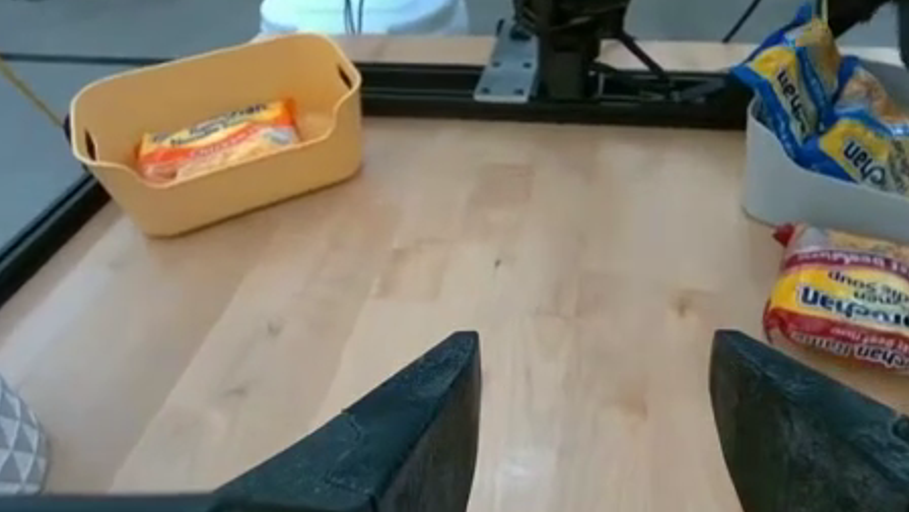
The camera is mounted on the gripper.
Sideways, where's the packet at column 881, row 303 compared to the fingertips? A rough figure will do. 18 cm right
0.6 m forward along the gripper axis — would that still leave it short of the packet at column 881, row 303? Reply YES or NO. NO
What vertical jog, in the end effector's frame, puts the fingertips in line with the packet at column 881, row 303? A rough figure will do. 10 cm down
